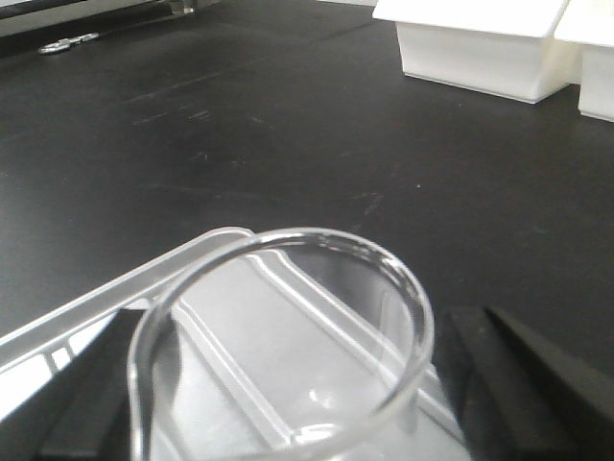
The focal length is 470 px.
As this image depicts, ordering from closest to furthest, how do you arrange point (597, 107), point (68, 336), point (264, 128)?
1. point (68, 336)
2. point (597, 107)
3. point (264, 128)

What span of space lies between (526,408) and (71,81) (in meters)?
0.603

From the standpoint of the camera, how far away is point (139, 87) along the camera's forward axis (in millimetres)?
505

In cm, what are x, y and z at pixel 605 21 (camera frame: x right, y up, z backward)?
(16.9, 11.0, -27.1)

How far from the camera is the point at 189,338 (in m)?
0.185

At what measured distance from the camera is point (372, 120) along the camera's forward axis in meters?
0.362

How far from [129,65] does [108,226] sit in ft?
1.276

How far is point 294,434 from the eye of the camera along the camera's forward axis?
163mm

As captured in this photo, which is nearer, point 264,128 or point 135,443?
point 135,443

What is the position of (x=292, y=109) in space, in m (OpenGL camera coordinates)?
(-0.013, 0.089, -0.402)

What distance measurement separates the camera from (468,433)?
3.52 inches

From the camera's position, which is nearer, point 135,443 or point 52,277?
point 135,443

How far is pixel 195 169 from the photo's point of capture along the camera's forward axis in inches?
12.79

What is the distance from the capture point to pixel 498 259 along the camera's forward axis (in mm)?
211

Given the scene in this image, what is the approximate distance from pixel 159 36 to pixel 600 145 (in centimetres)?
64.4

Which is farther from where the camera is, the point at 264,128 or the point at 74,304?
the point at 264,128

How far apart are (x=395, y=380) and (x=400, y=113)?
24.3cm

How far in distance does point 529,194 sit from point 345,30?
44.1 centimetres

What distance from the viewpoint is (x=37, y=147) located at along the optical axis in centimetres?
39.3

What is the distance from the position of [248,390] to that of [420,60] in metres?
0.325

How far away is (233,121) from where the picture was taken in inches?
15.49

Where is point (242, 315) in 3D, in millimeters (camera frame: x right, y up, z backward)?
(-28, -43, -203)

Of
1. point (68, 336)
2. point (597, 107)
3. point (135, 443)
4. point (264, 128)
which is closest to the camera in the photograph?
point (135, 443)
